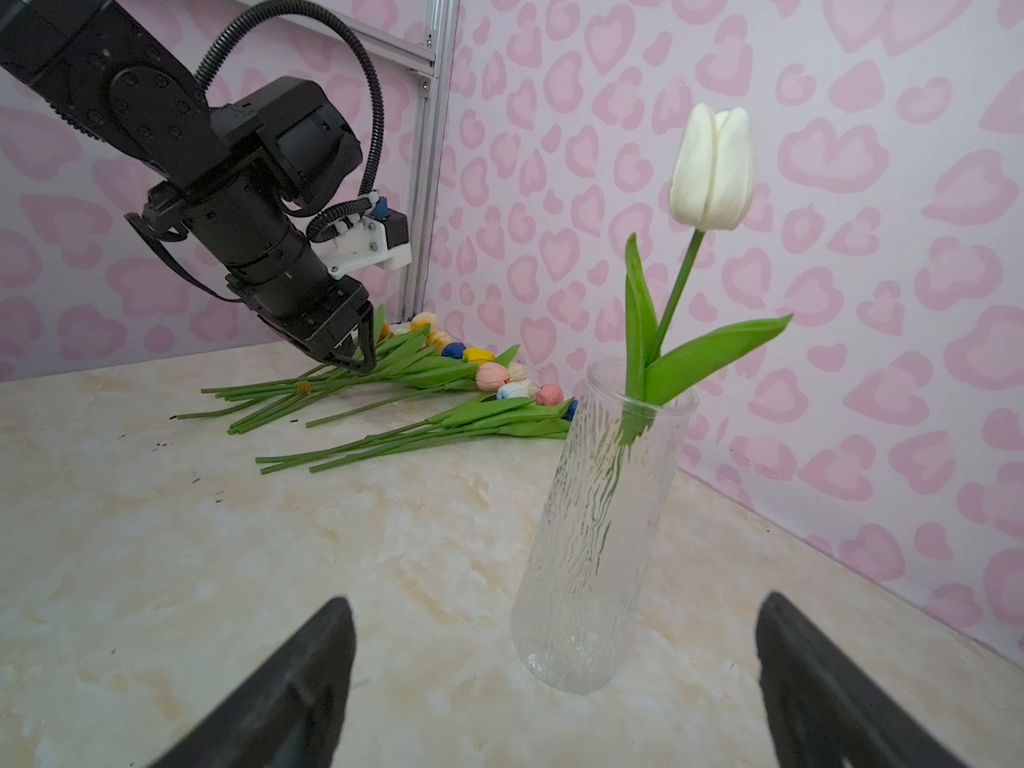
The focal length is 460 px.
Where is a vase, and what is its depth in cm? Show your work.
Position in the image: (577, 598)
Edge pixels: (543, 510), (652, 543)
Apparent size = sqrt((652 - 543)^2 + (543 - 510)^2) = 114 px
Physical size ≈ 6.9 cm
Distance = focal length * physical size / apparent size = 460 * 6.9 / 114 = 27.8 cm
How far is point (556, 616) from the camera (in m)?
0.294
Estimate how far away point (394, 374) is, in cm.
59.0
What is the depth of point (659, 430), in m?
0.250
